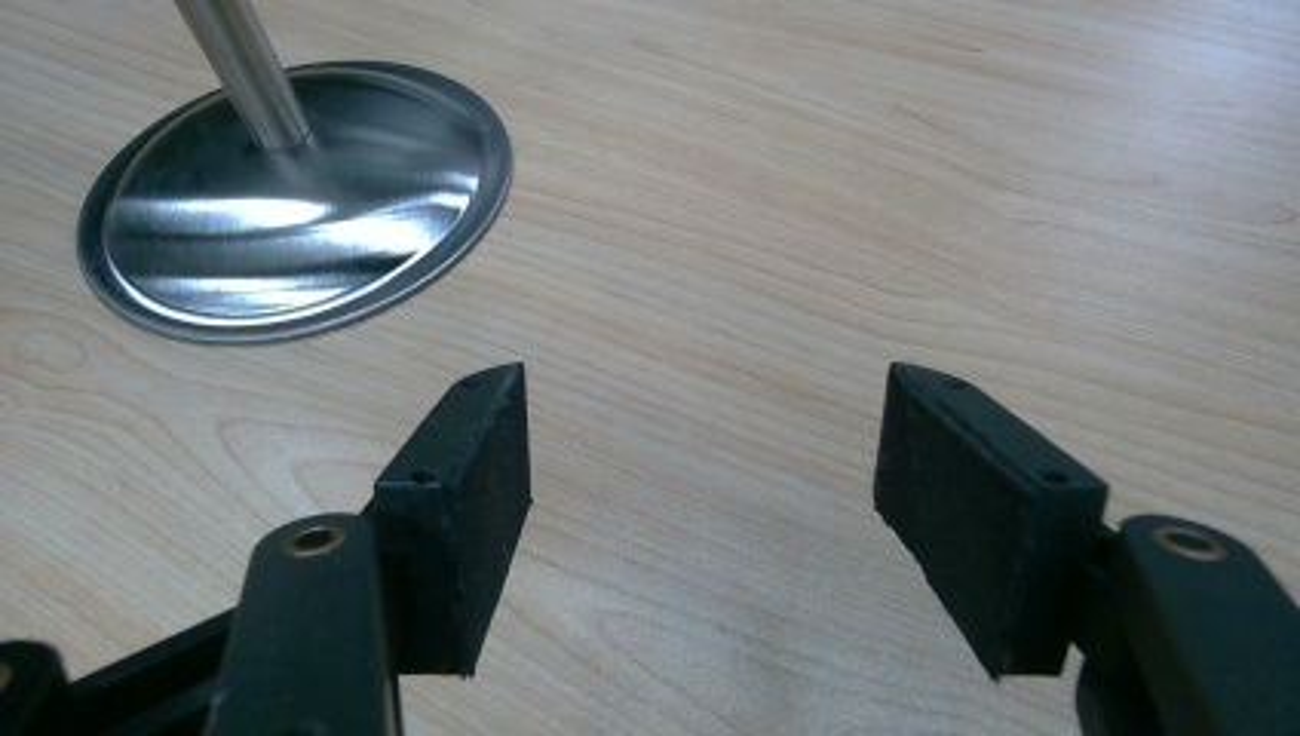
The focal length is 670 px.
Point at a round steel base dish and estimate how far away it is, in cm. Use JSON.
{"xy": [249, 243], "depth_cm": 21.3}
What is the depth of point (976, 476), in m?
0.08
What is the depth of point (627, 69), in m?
0.28
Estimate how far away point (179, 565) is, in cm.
16.0
